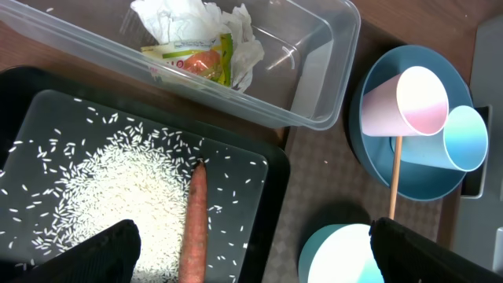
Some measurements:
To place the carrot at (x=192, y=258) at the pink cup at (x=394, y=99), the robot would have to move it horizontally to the right in the image.
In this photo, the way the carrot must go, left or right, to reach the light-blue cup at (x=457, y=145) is right.
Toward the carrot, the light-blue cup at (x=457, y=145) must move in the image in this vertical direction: down.
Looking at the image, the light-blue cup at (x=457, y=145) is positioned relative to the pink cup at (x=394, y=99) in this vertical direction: down.
